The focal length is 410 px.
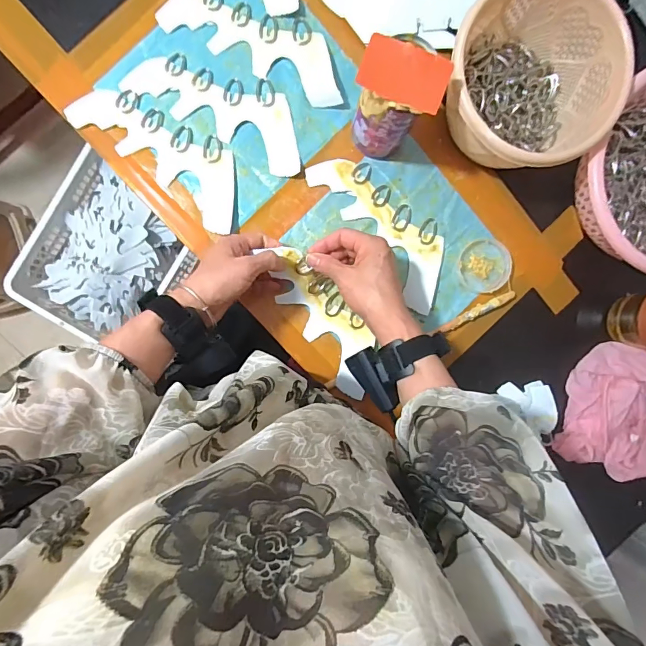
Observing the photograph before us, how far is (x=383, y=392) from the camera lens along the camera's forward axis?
416 mm

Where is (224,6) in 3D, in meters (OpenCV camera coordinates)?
(-0.112, -0.353, 0.492)

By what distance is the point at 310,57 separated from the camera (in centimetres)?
49.4

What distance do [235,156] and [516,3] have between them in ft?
1.092

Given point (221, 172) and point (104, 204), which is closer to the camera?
point (221, 172)

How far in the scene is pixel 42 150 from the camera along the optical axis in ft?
3.674

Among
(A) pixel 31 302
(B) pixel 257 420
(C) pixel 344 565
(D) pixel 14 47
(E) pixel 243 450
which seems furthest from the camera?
(A) pixel 31 302

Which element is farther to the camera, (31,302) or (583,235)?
(31,302)

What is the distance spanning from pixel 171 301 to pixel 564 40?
49.6 cm

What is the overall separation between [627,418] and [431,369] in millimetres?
340

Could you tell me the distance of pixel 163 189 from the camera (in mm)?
490

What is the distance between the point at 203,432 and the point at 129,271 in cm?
88.9

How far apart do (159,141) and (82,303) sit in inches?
25.93

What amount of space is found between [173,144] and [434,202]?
0.315m

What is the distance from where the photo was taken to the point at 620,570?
0.642 metres

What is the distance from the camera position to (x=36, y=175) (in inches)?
44.76

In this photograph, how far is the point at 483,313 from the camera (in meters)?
0.512

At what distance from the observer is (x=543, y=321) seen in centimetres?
53.2

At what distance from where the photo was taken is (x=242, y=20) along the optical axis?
0.494m

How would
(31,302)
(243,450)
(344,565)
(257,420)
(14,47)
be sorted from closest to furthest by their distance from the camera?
(344,565), (243,450), (257,420), (14,47), (31,302)

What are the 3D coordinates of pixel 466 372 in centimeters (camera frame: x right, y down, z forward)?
(18.3, 6.6, 52.4)

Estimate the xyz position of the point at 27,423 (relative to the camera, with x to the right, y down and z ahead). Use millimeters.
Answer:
(-203, 70, 271)

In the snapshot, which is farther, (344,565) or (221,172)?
(221,172)
